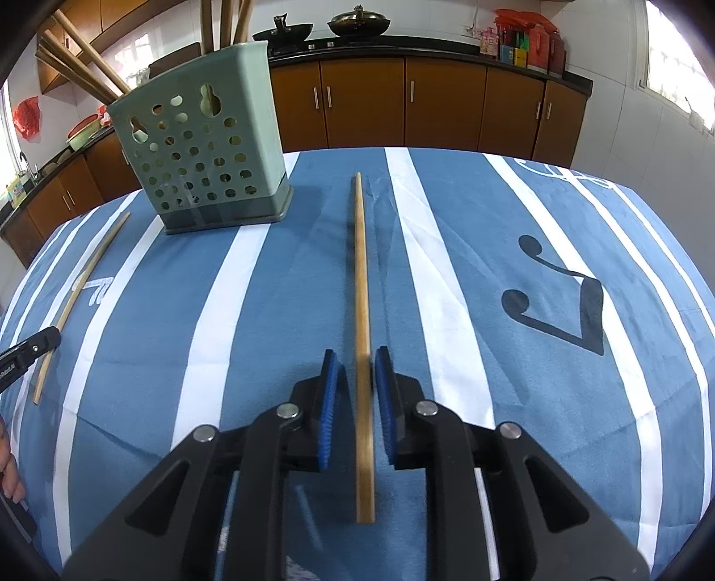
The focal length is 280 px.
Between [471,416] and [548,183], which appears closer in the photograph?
[471,416]

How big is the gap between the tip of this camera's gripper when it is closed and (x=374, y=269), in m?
0.066

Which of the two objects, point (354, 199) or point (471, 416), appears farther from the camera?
point (354, 199)

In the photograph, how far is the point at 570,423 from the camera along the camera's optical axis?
9.7 cm

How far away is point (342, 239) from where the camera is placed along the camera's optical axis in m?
0.192

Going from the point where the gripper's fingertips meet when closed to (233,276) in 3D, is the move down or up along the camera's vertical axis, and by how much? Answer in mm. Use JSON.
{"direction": "up", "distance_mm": 47}

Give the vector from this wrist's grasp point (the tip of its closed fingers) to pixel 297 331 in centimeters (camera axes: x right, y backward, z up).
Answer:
(-3.2, -1.5, 1.5)

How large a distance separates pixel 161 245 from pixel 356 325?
0.203m

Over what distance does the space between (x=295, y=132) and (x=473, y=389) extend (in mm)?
1343

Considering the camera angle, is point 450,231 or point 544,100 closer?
point 450,231

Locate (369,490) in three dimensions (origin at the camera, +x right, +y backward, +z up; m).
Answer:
(0.005, -0.086, -0.077)

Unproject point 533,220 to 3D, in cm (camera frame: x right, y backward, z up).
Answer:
(16.1, -20.6, 6.5)

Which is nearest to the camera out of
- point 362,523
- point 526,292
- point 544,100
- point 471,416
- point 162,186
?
point 362,523

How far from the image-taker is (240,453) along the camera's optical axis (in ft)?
0.196

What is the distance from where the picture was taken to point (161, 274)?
182 mm

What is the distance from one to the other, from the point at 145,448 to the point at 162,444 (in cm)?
1.4

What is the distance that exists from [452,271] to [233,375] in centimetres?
14.3

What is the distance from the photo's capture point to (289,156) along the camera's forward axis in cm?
29.9

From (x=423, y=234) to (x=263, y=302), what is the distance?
0.392 ft

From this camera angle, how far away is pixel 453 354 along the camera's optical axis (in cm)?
13.1

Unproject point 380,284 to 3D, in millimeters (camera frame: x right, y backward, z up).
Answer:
(15, -163, 4)

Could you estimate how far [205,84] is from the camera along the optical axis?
0.117m

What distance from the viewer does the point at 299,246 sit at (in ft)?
0.622

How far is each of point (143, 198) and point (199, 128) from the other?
0.241m

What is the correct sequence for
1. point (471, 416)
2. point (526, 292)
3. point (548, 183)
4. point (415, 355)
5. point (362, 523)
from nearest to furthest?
point (362, 523) < point (471, 416) < point (415, 355) < point (526, 292) < point (548, 183)

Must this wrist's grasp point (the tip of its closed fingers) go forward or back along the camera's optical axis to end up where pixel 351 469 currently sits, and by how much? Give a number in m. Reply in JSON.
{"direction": "back", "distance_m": 0.031}

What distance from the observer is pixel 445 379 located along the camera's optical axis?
0.401 feet
